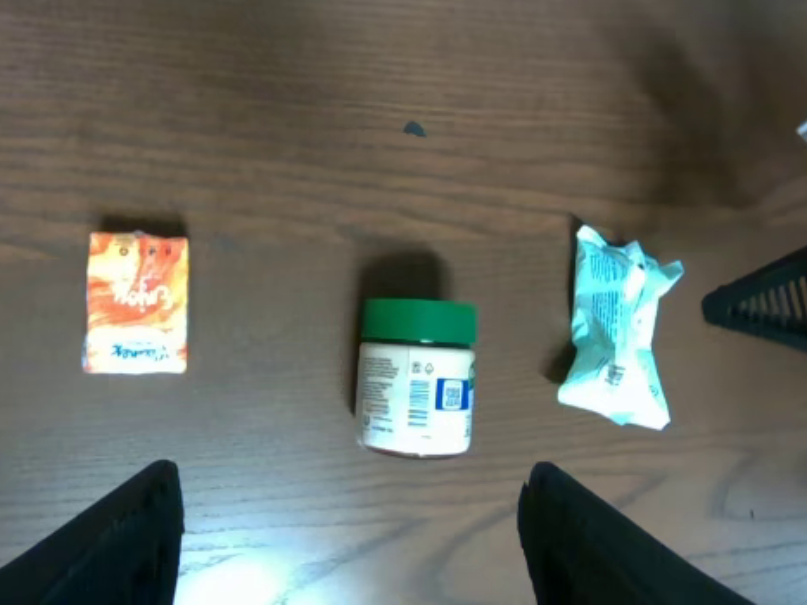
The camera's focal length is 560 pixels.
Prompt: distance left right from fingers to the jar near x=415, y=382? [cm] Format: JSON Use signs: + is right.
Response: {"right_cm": 3.6}

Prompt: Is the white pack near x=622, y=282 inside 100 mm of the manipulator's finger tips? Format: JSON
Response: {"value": false}

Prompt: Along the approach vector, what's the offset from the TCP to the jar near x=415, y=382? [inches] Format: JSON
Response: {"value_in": 6.9}

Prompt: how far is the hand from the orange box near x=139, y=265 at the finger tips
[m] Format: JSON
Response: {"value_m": 0.237}

